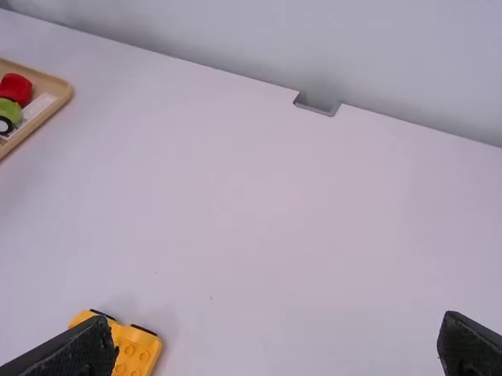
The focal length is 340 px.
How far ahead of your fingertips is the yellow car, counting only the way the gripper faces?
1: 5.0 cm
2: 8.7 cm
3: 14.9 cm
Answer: 3
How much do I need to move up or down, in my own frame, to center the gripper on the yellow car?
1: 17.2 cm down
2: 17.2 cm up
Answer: 1
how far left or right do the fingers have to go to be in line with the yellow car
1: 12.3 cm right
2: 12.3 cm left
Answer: 2
